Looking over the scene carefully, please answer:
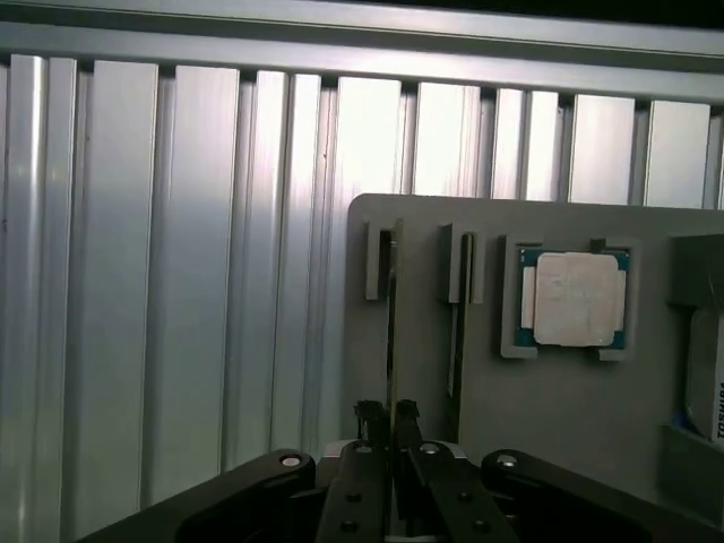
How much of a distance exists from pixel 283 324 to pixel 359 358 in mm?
41

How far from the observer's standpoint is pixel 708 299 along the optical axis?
196 mm

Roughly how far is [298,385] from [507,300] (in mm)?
109

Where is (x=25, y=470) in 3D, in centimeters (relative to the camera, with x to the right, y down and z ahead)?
(-16.6, 9.6, 21.8)

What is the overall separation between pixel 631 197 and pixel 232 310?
0.21 meters

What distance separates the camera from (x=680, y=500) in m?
0.21

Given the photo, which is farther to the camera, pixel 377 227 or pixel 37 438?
pixel 37 438

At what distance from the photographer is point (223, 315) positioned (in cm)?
22.0

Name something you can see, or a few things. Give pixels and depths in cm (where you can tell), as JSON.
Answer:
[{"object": "holder", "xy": [543, 419], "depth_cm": 21.9}, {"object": "CPU", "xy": [574, 296], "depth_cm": 20.4}, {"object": "ram", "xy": [393, 339]}]

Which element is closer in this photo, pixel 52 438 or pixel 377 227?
pixel 377 227

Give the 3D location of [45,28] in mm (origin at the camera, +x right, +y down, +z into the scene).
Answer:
(-154, -121, 215)

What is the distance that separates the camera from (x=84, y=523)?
0.22m

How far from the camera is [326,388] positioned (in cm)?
22.2

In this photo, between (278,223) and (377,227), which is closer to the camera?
(377,227)

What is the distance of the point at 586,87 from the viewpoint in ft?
0.73

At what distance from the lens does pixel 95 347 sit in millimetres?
218

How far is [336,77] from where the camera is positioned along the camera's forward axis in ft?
0.73

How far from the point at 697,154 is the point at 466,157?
0.12m
